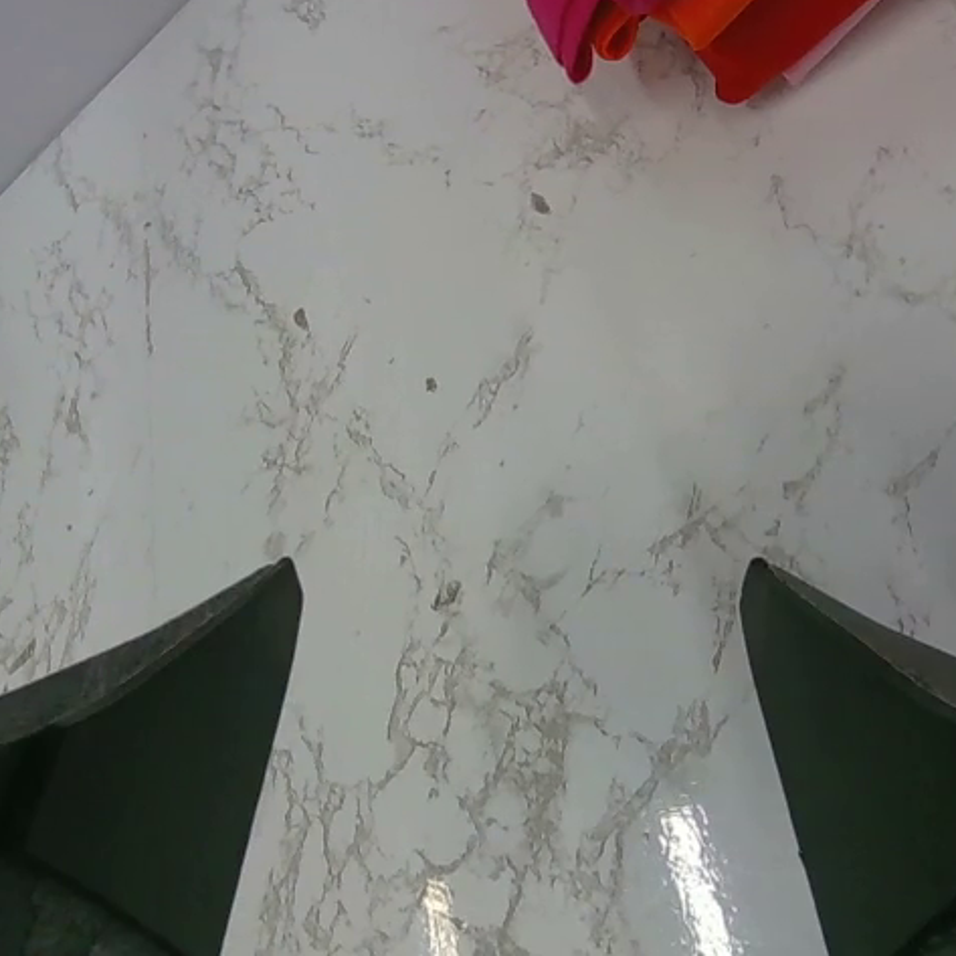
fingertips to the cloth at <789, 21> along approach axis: 6.4 inches
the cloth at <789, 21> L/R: right
